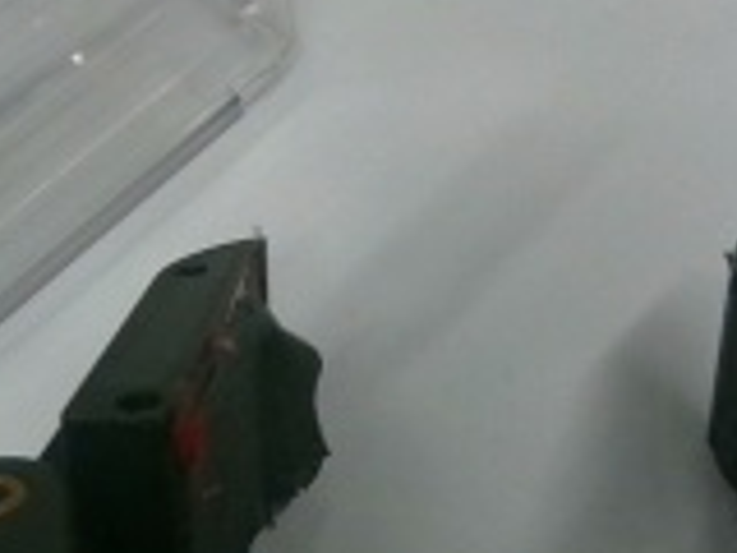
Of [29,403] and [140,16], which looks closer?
[29,403]

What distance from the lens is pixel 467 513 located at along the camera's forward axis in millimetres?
104

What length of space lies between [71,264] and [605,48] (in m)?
0.08

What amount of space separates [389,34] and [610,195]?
39 mm

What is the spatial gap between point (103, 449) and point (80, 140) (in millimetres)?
73

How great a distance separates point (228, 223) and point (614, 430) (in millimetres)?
52

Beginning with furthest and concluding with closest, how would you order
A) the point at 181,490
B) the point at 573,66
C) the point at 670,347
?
the point at 573,66 → the point at 670,347 → the point at 181,490

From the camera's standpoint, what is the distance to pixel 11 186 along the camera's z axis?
0.13 metres

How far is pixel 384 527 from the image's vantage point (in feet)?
0.34

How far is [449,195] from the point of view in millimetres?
125

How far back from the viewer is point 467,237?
0.12m

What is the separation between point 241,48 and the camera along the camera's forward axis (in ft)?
0.45

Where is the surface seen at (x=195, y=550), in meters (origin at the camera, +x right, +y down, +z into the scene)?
(-0.012, 0.019, 0.070)

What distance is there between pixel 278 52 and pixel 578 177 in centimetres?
4.4

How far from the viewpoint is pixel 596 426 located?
10.9 cm

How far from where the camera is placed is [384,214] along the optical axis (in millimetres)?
124

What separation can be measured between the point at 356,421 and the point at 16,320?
0.139ft

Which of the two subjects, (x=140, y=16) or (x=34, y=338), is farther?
(x=140, y=16)

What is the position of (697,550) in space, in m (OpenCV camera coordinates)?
(0.034, 0.028, 0.101)

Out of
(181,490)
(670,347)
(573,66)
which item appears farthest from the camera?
(573,66)

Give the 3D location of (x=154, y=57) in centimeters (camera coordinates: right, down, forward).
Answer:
(-2.9, -3.0, 13.8)

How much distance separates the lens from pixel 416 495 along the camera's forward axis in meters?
0.11

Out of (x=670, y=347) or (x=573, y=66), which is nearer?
(x=670, y=347)
